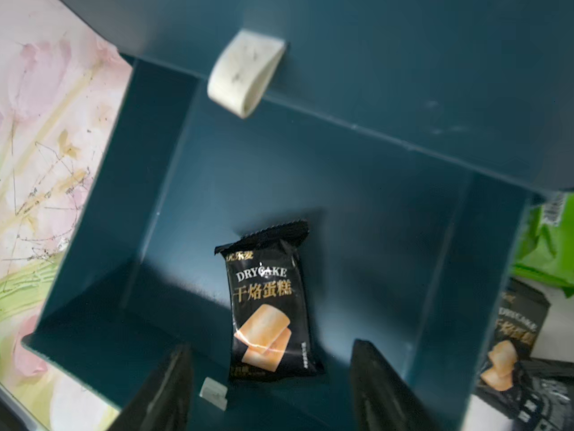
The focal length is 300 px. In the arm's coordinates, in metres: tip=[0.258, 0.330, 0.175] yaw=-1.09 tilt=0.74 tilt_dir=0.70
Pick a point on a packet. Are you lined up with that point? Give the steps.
Packet: at (270, 347)
Where the gripper would land if lowered straight down: (294, 325)
Gap right in the picture ≈ -0.013 m
Gap up in the picture ≈ -0.011 m
Picture right, in the arm's axes = (cos(yaw), sin(yaw)) = (cos(-1.09), sin(-1.09)) = (0.462, -0.887)
Picture up, in the arm's axes = (-sin(yaw), cos(yaw)) = (0.887, 0.462)
Move = gap right * picture right + gap up * picture up = -0.013 * (0.462, -0.887) + (-0.011) * (0.887, 0.462) = (-0.016, 0.006) m
New position = tip + move = (0.258, 0.330) + (-0.016, 0.006) = (0.242, 0.336) m
Length of the move = sqrt((-0.016)^2 + 0.006^2) = 0.017 m
Lined up (within 0.02 m)? 0.017 < 0.02, so yes
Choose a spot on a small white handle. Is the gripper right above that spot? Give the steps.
Small white handle: at (246, 64)
Where the gripper would land if lowered straight down: (294, 325)
Gap right in the picture ≈ 0.002 m
Gap up in the picture ≈ 0.072 m
Picture right, in the arm's axes = (cos(yaw), sin(yaw)) = (cos(-1.09), sin(-1.09)) = (0.462, -0.887)
Picture up, in the arm's axes = (-sin(yaw), cos(yaw)) = (0.887, 0.462)
Move = gap right * picture right + gap up * picture up = 0.002 * (0.462, -0.887) + 0.072 * (0.887, 0.462) = (0.065, 0.031) m
New position = tip + move = (0.258, 0.330) + (0.065, 0.031) = (0.323, 0.361) m
Length of the move = sqrt(0.065^2 + 0.031^2) = 0.072 m
Lined up (within 0.02 m)? 0.072 >= 0.02, so no
